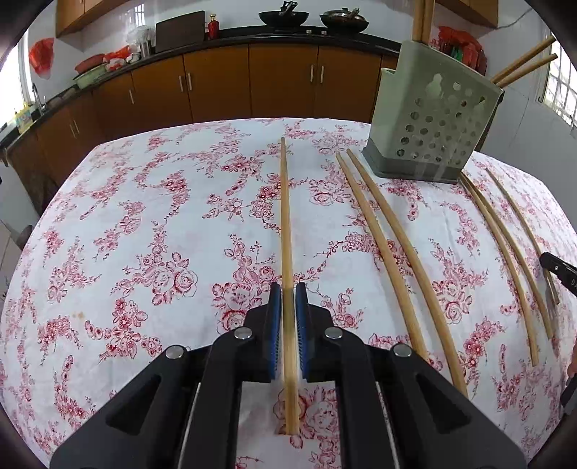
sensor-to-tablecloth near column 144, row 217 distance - 165mm.
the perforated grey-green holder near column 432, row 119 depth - 154mm.
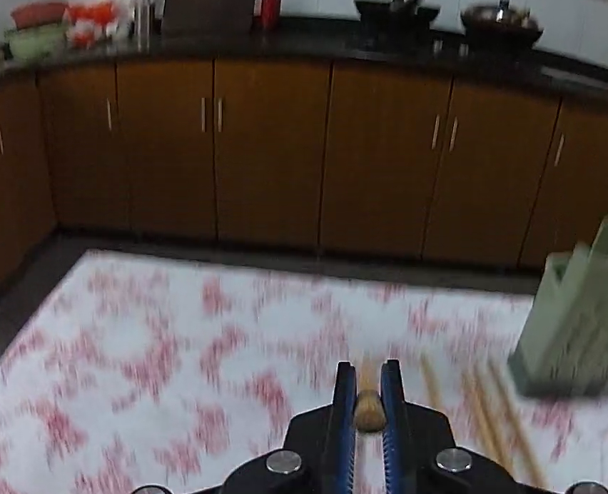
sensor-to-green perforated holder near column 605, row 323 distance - 260mm.
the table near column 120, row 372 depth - 323mm.
